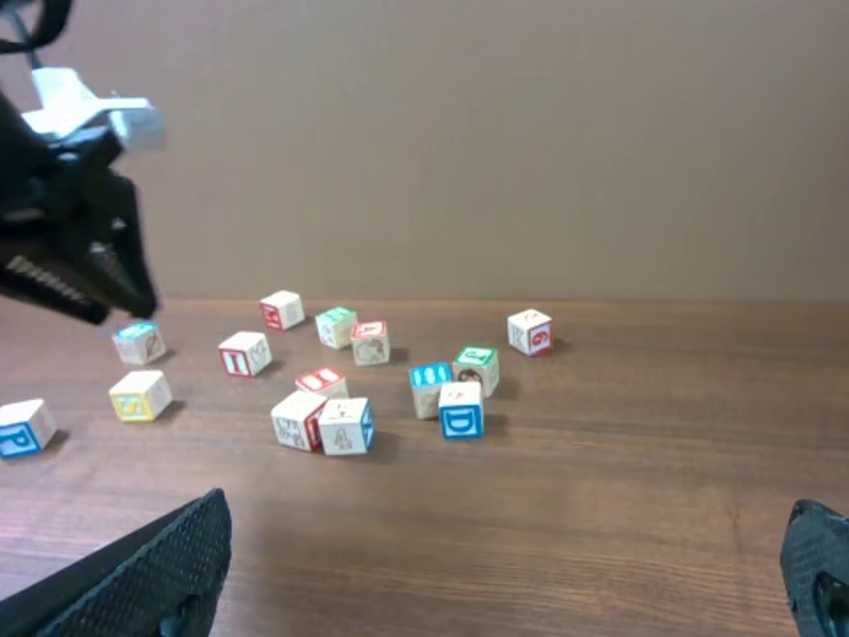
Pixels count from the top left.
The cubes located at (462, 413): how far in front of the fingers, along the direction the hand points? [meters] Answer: 0.271 meters
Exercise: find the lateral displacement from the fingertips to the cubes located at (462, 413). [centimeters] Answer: 3.4 centimeters to the left
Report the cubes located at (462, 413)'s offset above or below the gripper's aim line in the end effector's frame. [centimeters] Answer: 16.1 centimeters down
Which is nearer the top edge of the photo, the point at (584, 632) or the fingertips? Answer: the fingertips
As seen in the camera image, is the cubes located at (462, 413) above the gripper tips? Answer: yes
